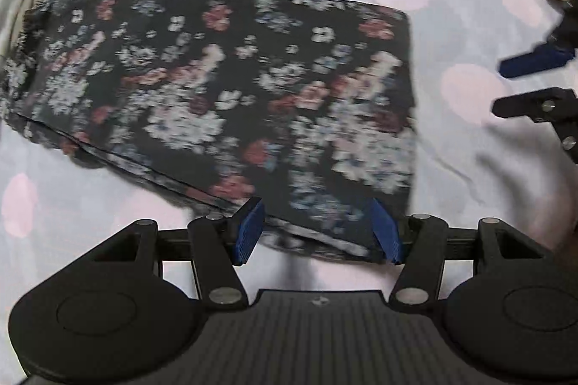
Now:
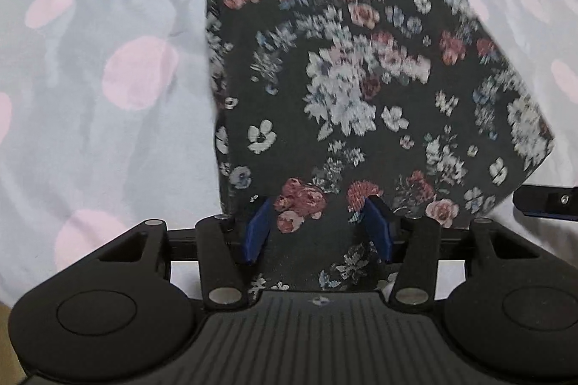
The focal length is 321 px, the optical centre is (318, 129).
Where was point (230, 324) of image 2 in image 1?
on the gripper
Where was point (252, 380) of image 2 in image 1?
on the gripper
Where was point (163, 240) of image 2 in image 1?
on the gripper
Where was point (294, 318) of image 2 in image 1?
on the gripper
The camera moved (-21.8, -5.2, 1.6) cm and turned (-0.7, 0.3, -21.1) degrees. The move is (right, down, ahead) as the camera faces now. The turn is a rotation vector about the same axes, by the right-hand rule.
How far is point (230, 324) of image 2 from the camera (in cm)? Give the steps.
Same point in image 1: it moves with the camera, so can't triangulate
Depth by eye ≈ 5.1 cm
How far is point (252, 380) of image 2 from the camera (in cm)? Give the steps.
Same point in image 1: it moves with the camera, so can't triangulate
Depth by eye ≈ 3.8 cm
